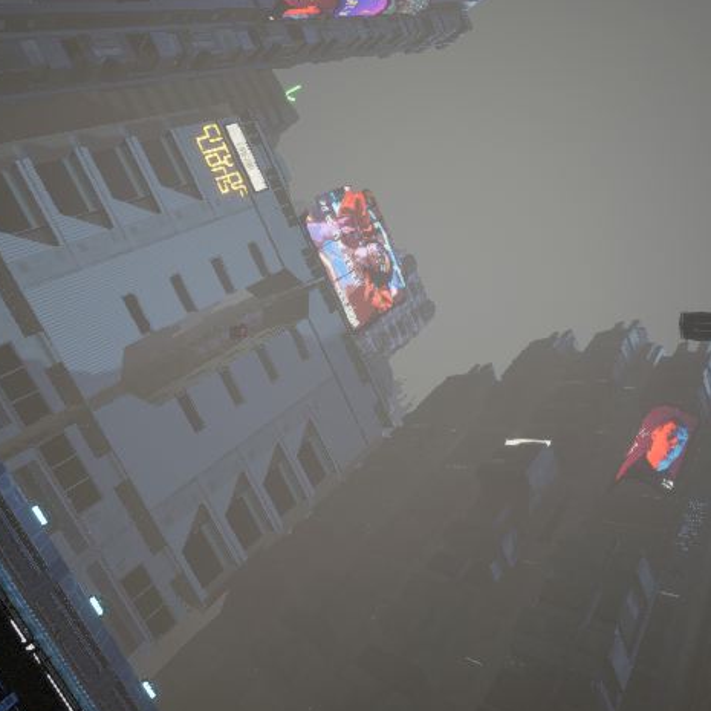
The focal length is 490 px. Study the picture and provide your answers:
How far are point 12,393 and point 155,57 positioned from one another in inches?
1541

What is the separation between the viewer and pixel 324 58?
74.8m

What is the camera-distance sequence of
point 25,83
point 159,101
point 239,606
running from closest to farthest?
point 25,83 → point 239,606 → point 159,101

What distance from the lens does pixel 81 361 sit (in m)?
47.8

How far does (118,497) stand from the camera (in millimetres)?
48957

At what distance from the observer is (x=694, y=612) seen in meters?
42.3

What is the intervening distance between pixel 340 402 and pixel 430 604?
2994 cm

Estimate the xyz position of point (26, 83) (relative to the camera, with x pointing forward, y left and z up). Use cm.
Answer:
(4440, 3208, 2650)

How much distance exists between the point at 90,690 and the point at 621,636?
3689 cm

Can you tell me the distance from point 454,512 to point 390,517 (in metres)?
9.38

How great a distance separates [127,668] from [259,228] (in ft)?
168

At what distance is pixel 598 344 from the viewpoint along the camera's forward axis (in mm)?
82947

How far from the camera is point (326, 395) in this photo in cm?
6881

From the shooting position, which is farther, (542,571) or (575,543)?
(542,571)

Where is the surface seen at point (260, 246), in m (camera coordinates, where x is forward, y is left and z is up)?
(63.97, 12.87, 14.55)

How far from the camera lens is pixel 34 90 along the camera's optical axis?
46234mm

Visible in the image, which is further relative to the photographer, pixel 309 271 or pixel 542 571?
pixel 309 271

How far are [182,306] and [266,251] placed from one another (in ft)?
48.2

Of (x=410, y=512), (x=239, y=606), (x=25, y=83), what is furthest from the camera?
(x=410, y=512)

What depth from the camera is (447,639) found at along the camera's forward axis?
43273 millimetres

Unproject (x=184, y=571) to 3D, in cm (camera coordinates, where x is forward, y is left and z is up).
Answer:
(5235, 1865, -2314)

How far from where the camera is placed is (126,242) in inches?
2045
